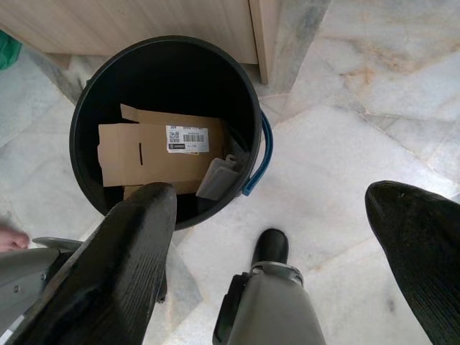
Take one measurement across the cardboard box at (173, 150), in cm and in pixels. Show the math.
Physical span ≈ 24.7 cm
Endpoints: (99, 143), (222, 156)
Apparent span = sqrt((222 - 99)^2 + (156 - 143)^2) = 124 px
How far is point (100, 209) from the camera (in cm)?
45.2
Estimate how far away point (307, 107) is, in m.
0.656
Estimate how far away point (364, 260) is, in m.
0.606
